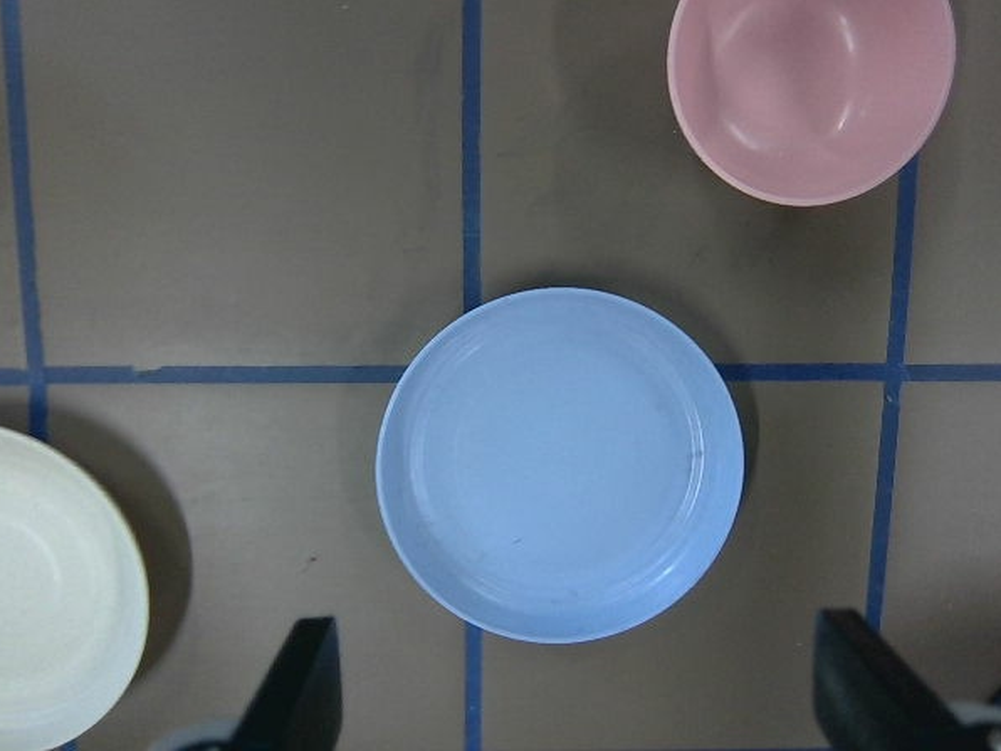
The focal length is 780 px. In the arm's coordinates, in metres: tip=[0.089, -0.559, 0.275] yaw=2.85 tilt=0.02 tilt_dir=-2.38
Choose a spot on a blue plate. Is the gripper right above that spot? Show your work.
Blue plate: at (561, 449)
Where the gripper would land: (531, 403)
Offset right in the picture ≈ 0.017 m
Offset up in the picture ≈ -0.027 m
Picture right, in the arm's axes = (cos(yaw), sin(yaw)) = (cos(2.85), sin(2.85)) = (-0.958, 0.287)
Picture up, in the arm's axes = (-sin(yaw), cos(yaw)) = (-0.287, -0.958)
Move = offset right × picture right + offset up × picture up = 0.017 × (-0.958, 0.287) + (-0.027) × (-0.287, -0.958) = (-0.009, 0.031) m
New position = tip + move = (0.089, -0.559) + (-0.009, 0.031) = (0.080, -0.528) m
Length of the move = √((-0.009)² + 0.031²) = 0.032 m
Lined up (within 0.02 m)? 0.032 ≥ 0.02, so no
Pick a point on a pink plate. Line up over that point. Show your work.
Pink plate: at (810, 52)
Where the gripper would land: (531, 403)
Offset right in the picture ≈ 0.148 m
Offset up in the picture ≈ 0.184 m
Picture right, in the arm's axes = (cos(yaw), sin(yaw)) = (cos(2.85), sin(2.85)) = (-0.958, 0.287)
Picture up, in the arm's axes = (-sin(yaw), cos(yaw)) = (-0.287, -0.958)
Move = offset right × picture right + offset up × picture up = 0.148 × (-0.958, 0.287) + 0.184 × (-0.287, -0.958) = (-0.195, -0.134) m
New position = tip + move = (0.089, -0.559) + (-0.195, -0.134) = (-0.106, -0.693) m
Length of the move = √((-0.195)² + (-0.134)²) = 0.237 m
Lined up before moving (within 0.02 m)? 0.237 ≥ 0.02, so no
